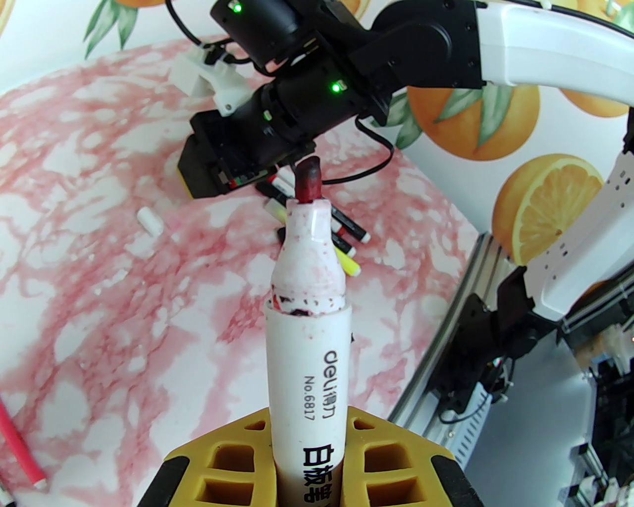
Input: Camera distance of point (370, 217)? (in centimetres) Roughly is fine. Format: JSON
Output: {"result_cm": 47}
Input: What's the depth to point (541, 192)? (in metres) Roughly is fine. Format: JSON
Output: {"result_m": 0.52}
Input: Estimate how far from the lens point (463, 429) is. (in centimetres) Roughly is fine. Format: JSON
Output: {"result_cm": 34}
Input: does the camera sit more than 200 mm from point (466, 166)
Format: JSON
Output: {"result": true}
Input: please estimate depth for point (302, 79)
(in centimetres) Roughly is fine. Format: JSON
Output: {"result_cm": 19}
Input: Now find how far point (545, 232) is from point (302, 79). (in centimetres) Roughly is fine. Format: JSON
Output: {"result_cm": 60}
